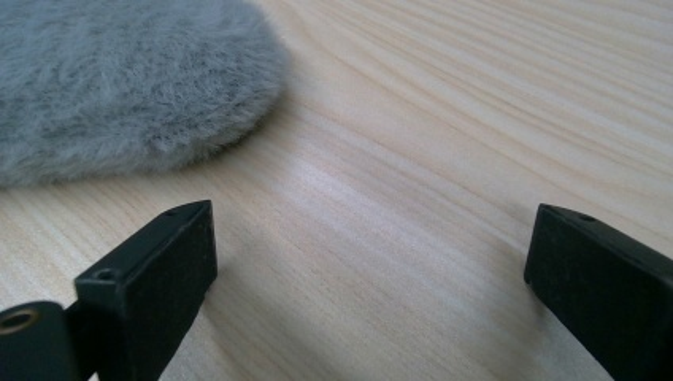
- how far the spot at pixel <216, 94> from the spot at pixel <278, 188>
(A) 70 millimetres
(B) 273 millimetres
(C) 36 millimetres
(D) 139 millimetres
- C
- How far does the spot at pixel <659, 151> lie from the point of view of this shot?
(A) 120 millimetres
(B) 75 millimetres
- A
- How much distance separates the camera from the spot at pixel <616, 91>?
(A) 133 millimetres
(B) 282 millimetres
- A
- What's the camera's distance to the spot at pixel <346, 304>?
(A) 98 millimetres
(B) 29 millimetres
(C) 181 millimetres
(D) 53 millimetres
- A
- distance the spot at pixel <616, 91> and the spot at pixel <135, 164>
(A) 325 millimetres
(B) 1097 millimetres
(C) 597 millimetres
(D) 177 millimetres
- D
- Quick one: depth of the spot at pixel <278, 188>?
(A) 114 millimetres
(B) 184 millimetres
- A
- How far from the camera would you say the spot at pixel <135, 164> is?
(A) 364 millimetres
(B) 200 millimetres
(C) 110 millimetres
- C
